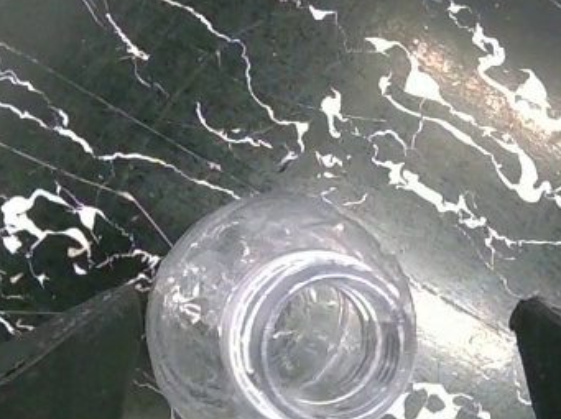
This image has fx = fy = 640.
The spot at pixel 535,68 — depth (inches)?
~13.0 inches

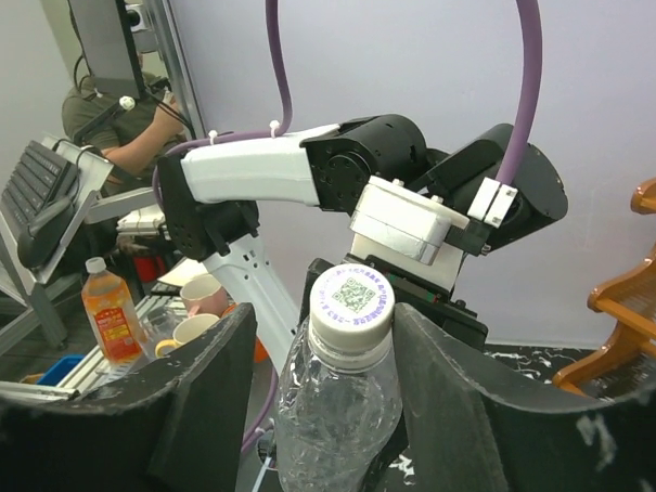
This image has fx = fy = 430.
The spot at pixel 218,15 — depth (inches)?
~25.6 inches

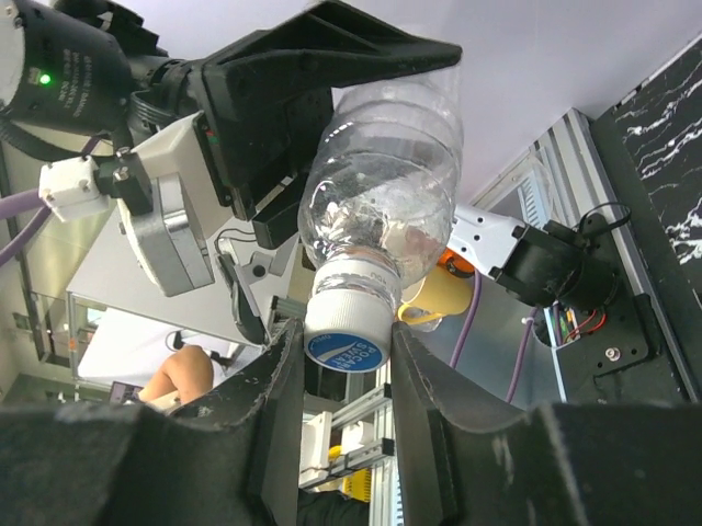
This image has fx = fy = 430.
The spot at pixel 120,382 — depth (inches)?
~110.5 inches

